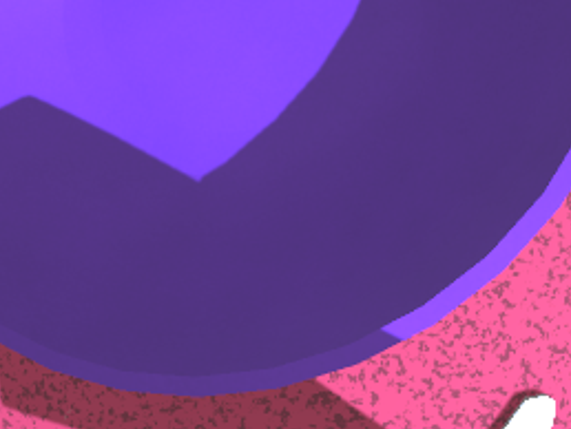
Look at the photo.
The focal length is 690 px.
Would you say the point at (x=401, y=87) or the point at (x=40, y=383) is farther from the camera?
The point at (x=40, y=383) is deeper.

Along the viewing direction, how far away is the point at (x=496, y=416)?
Roughly 13.1 centimeters from the viewpoint.

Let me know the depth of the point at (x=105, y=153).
I'd say 13.4 centimeters.

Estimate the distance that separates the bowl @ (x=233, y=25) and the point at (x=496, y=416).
Around 9.4 centimeters.

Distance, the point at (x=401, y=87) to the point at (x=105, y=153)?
About 5.9 centimeters, straight-line.

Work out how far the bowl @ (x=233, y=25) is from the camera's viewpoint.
Approximately 13.2 centimeters.

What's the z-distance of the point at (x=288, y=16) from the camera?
The depth is 13.0 centimeters.

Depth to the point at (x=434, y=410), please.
That's 13.3 centimeters.

